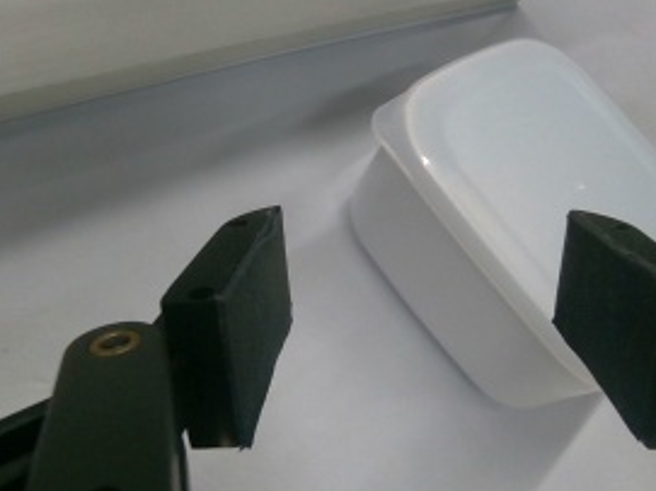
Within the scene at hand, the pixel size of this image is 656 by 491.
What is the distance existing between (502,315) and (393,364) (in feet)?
0.15

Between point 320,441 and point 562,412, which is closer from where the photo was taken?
point 320,441

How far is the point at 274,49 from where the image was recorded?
239 mm

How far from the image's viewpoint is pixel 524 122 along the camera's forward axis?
0.610 feet

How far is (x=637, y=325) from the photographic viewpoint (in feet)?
0.25

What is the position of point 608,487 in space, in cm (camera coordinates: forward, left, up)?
(20.1, -11.6, -10.0)

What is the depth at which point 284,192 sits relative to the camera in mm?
215

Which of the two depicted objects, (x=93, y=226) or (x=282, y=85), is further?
(x=282, y=85)

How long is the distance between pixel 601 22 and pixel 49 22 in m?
0.36

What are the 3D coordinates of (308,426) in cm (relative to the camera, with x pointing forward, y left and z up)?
(17.5, 0.6, -6.1)

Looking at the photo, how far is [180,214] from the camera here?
196mm

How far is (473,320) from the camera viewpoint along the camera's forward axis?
0.18m

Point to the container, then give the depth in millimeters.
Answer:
[531,199], 169 millimeters

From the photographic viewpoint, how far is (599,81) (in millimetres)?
339

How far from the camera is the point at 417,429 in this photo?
0.19 metres

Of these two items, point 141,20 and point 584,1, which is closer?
point 141,20

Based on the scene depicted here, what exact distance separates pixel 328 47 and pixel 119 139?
0.11m

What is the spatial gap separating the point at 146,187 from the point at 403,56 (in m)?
0.15
